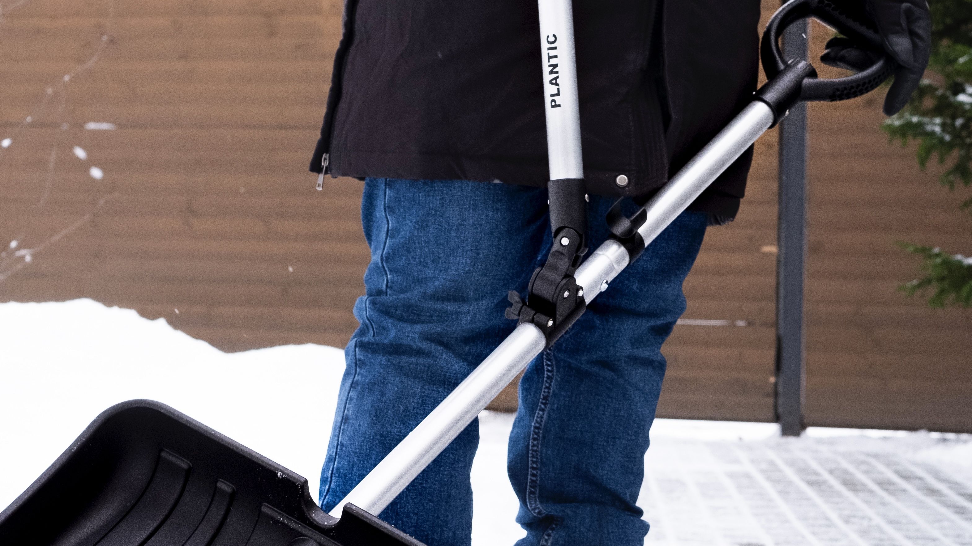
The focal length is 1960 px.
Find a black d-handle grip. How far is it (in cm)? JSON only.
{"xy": [842, 26], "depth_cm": 243.8}
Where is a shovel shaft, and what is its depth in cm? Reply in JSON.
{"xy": [534, 338], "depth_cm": 210.8}
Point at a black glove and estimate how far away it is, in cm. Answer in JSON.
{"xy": [894, 30], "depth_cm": 237.6}
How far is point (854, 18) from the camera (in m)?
2.461
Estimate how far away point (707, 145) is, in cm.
231.9
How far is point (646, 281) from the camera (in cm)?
238.5
